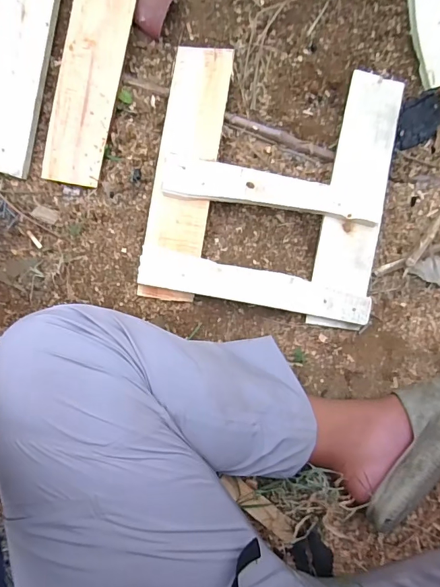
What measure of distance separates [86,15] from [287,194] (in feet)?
1.329

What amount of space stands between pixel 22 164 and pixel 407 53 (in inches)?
25.38

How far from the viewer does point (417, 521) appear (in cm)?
57.1

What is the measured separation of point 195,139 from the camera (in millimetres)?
635

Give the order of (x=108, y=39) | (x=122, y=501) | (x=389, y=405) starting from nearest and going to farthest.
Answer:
1. (x=122, y=501)
2. (x=389, y=405)
3. (x=108, y=39)

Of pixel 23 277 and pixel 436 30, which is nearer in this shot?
pixel 23 277

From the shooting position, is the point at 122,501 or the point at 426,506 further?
the point at 426,506

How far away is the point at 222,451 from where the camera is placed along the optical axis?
1.530ft

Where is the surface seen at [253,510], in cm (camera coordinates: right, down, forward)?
(4.4, 29.6, 54.2)

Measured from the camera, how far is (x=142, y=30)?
0.639 meters

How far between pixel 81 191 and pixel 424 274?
564 millimetres

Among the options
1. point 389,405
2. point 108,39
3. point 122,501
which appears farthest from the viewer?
point 108,39

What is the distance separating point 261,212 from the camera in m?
0.681

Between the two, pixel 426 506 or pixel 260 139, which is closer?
pixel 426 506

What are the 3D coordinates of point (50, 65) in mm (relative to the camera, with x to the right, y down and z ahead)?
(-271, -361, 648)

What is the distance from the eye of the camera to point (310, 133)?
2.236ft

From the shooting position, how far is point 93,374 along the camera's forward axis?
1.306 ft

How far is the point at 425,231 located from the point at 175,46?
0.499m

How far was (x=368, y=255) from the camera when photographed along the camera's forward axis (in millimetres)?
640

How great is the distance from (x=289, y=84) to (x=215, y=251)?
0.291m

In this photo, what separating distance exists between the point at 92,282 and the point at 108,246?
6.4cm

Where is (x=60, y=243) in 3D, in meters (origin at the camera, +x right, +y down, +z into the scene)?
(-0.254, -0.078, 0.636)

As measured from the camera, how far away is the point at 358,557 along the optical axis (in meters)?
0.519
